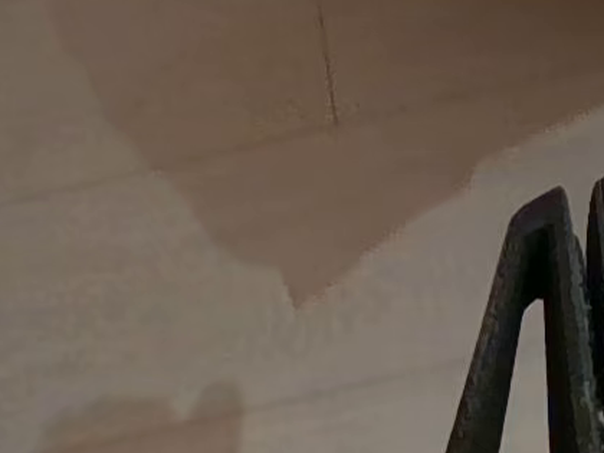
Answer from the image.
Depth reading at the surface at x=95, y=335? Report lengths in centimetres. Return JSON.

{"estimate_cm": 69.2}

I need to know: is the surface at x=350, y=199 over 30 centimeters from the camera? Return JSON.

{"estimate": true}

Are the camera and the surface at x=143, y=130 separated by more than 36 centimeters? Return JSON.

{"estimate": true}

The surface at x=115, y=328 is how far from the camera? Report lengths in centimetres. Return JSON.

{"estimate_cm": 68.9}

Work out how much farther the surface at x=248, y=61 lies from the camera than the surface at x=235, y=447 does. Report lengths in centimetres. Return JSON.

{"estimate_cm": 11.7}

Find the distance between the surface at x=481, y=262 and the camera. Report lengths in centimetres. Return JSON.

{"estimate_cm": 62.7}

